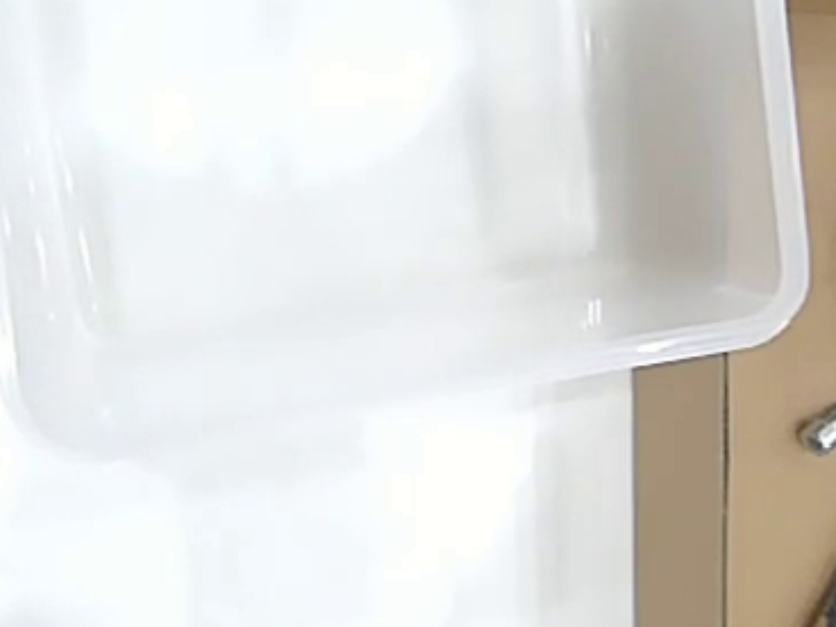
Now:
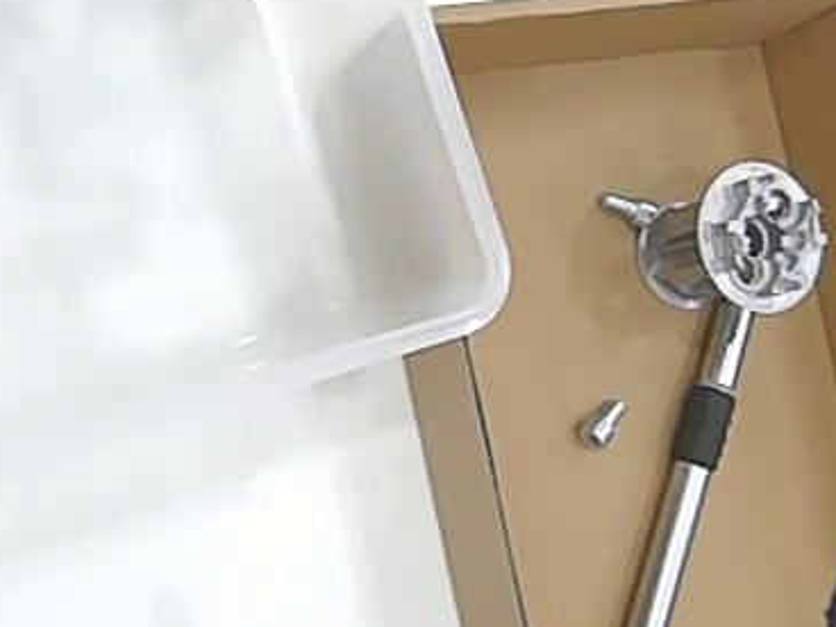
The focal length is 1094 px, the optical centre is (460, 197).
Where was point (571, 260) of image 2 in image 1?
[832, 242]
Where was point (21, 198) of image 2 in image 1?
[265, 78]
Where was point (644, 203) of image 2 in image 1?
out of view
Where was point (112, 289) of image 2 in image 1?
[345, 193]
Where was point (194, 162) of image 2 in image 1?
[453, 65]
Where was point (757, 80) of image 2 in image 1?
out of view
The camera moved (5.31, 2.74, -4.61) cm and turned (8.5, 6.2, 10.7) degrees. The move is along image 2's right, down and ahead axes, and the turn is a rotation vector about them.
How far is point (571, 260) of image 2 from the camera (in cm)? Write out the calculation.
Match in image 1: (832, 242)
Lens distortion: small
Corrected for the turn = (832, 242) rotated by (-8.5, -6.2, -10.7) degrees = (725, 344)
Shift in x = 725 - 571 = 154 px
Pixels from centre = 725 - 460 = 265 px
Depth = (focal length · move right - pixels from centre · move ahead) / shift = (1094 · 5.31 - 265 · (-4.61)) / 154 = (5809.14 - (-1221.65)) / 154 = 7030.79 / 154 = 45.7 cm
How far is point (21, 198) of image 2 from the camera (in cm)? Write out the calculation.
Match in image 1: (265, 78)
Lens distortion: small
Corrected for the turn = (265, 78) rotated by (-8.5, -6.2, -10.7) degrees = (137, 289)
Shift in x = 137 - 21 = 116 px
Pixels from centre = 137 - 460 = -323 px
Depth = (focal length · move right - pixels from centre · move ahead) / shift = (1094 · 5.31 - (-323) · (-4.61)) / 116 = (5809.14 - 1489.03) / 116 = 4320.11 / 116 = 37.2 cm
